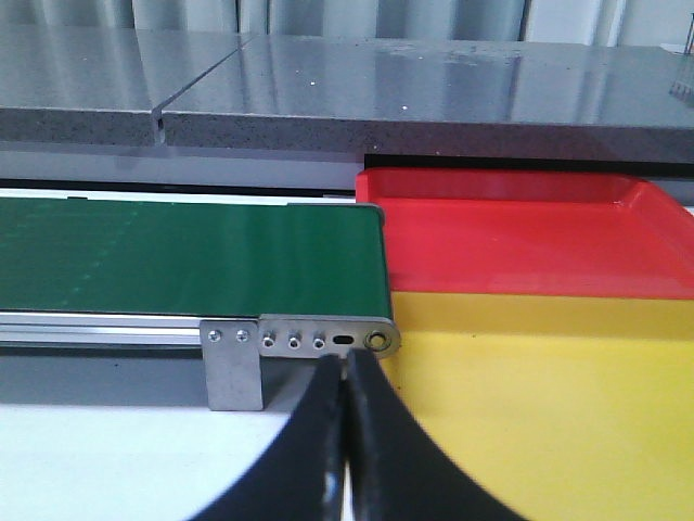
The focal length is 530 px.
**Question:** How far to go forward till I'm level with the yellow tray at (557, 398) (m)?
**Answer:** about 0.191 meters

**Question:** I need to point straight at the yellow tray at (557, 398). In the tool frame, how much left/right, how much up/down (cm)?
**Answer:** 13.2 centimeters right and 14.0 centimeters down

